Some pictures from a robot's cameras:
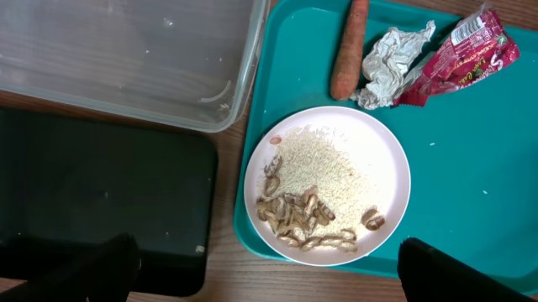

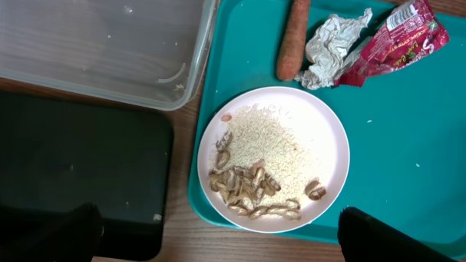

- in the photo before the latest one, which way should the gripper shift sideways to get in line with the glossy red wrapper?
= right
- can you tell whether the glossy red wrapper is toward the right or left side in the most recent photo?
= right
